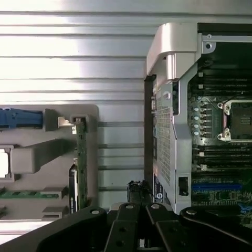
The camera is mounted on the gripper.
Looking through the camera, the gpu located at (81, 163) is about 31 centimeters away.
Looking through the camera, the surface at (101, 129) is about 38 centimeters away.
Looking through the camera, the surface at (182, 154) is about 21 centimeters away.
Looking through the camera, the surface at (33, 137) is about 37 centimeters away.
Looking through the camera, the surface at (209, 127) is about 36 centimeters away.
Looking through the camera, the surface at (247, 84) is about 36 centimeters away.
Looking through the camera, the surface at (5, 175) is about 36 centimeters away.
Along the camera's viewing axis, the surface at (169, 12) is 37 centimeters out.
